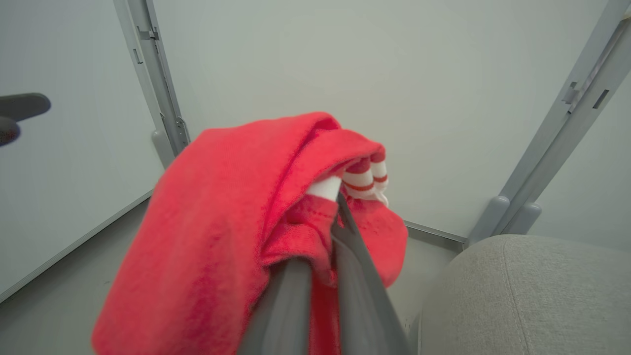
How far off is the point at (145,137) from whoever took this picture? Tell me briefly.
I'd estimate 679mm.
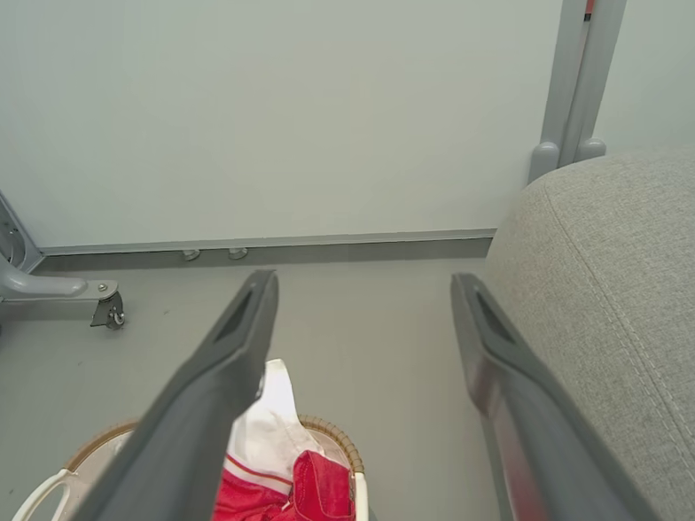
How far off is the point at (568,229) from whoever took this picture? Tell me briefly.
I'd estimate 347mm.
